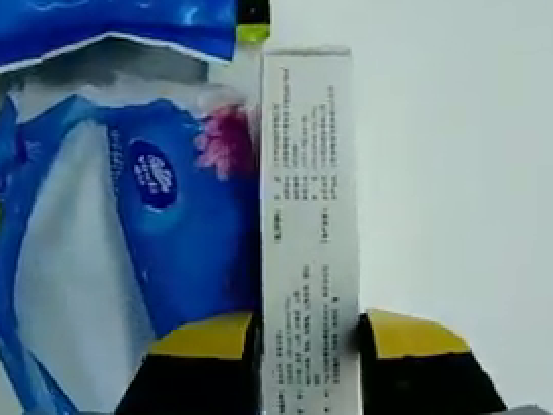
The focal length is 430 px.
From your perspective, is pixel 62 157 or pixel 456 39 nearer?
pixel 62 157

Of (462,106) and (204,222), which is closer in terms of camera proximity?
(204,222)

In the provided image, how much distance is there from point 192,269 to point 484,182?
0.15 meters

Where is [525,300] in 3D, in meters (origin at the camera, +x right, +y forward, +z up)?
(0.136, 0.207, -0.058)

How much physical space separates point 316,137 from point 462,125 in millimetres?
117

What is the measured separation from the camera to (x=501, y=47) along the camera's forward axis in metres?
0.20

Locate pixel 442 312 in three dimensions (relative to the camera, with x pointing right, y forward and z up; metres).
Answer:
(0.080, 0.197, -0.054)

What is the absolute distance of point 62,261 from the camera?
11.0 centimetres

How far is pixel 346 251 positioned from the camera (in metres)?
0.12

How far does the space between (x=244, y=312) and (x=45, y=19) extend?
0.12 meters

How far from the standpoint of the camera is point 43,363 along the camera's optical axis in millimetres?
107

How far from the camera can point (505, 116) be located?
0.20m

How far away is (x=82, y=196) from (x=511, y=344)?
22.0 centimetres

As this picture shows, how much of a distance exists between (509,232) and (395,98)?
9.6 centimetres

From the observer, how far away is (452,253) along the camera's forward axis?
0.20 meters

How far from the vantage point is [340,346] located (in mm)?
112

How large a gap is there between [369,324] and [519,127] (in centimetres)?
16.3

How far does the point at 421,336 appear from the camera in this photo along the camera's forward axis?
97 millimetres

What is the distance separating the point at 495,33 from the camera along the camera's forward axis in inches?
8.00

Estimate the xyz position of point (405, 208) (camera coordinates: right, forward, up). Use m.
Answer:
(0.059, 0.193, -0.002)

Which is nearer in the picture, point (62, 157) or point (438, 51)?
point (62, 157)
